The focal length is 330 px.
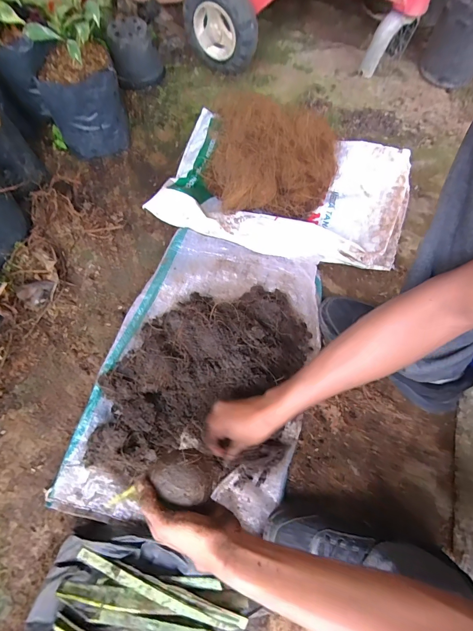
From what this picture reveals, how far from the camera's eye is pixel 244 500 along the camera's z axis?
0.491 metres

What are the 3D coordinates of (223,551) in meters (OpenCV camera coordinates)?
(-0.013, 0.229, 0.317)

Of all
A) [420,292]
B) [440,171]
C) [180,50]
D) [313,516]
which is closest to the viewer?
[420,292]

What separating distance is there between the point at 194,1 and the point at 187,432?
2.809 feet

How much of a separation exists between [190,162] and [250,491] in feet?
2.048

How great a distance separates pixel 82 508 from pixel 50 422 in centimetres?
14.2

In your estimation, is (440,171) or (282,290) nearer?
(282,290)

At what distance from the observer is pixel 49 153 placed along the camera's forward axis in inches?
28.56

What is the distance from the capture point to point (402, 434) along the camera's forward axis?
53.9cm

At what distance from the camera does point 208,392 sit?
513 millimetres

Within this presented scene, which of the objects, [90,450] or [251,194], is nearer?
[90,450]

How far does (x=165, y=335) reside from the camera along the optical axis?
55.8 centimetres

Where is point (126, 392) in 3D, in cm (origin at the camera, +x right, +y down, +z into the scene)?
(-17.6, 12.3, 52.0)

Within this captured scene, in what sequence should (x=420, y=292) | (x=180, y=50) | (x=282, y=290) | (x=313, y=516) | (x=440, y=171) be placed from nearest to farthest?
(x=420, y=292) < (x=313, y=516) < (x=282, y=290) < (x=440, y=171) < (x=180, y=50)

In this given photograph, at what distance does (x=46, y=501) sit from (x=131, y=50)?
91.7cm

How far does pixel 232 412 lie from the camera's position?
0.440m

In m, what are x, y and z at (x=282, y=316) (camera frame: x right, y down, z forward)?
(0.080, 0.002, 0.562)

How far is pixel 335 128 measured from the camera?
0.759 m

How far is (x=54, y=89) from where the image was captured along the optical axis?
59.1 centimetres

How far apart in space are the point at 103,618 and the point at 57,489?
0.173 m

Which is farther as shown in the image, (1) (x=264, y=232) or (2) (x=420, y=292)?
(1) (x=264, y=232)

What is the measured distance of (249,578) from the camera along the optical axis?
30.2 centimetres

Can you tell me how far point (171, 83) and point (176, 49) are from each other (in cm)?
13.4
